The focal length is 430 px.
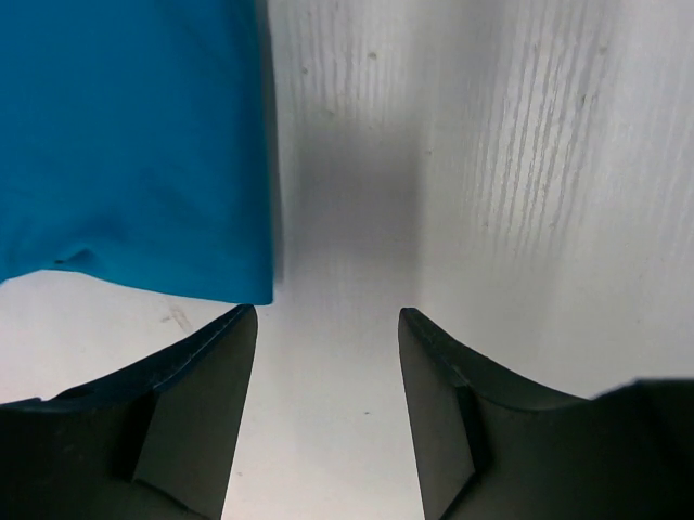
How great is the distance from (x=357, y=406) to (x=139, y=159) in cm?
15.0

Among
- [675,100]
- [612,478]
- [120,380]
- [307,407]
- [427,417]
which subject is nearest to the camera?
[612,478]

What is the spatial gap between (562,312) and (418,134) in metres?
0.095

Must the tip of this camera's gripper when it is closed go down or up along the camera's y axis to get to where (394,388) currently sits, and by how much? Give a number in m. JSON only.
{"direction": "down", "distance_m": 0.041}

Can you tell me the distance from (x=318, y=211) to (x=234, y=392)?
0.081 m

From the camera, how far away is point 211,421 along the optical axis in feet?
0.336

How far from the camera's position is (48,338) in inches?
8.86

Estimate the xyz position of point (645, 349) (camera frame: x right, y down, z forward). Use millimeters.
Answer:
(127, 35, 176)

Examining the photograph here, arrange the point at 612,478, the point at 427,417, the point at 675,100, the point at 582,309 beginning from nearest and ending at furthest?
the point at 612,478
the point at 427,417
the point at 675,100
the point at 582,309

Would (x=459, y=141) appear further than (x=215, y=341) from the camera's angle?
Yes

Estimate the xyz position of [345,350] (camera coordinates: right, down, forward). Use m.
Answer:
(0.002, 0.039, 0.199)

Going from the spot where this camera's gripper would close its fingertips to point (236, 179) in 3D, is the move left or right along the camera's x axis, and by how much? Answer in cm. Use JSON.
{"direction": "left", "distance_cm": 3.6}

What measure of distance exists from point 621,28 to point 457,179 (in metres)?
0.068

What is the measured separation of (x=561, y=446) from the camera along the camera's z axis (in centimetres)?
4.6

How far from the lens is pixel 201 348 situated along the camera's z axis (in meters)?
0.101

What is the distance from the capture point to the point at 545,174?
0.505ft

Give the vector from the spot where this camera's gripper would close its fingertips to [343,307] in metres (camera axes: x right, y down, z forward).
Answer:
(0.006, 0.001, 0.040)

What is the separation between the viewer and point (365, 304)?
0.615ft

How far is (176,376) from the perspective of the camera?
0.277 ft

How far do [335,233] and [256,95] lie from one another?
0.060 meters

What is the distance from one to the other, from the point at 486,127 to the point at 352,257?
0.072m

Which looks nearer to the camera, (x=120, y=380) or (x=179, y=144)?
(x=120, y=380)

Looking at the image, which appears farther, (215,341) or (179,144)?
(179,144)

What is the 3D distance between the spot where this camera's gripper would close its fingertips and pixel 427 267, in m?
0.052

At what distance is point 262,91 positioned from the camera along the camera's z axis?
0.515 ft

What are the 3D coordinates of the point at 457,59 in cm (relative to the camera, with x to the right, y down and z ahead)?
(3.9, -7.1, 14.3)

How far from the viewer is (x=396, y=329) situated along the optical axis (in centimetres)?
19.0
